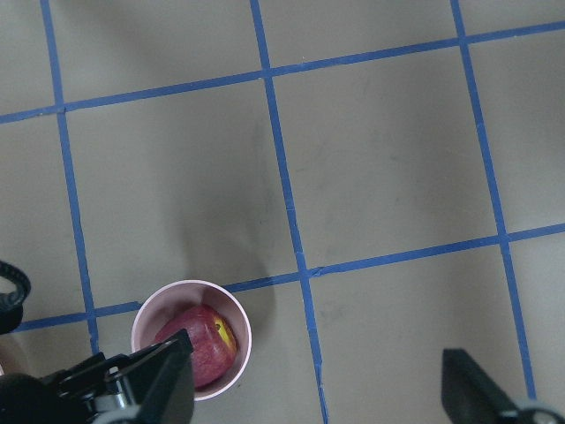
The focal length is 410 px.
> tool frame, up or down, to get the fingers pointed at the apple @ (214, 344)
down
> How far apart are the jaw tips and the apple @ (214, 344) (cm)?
roughly 26.4 cm
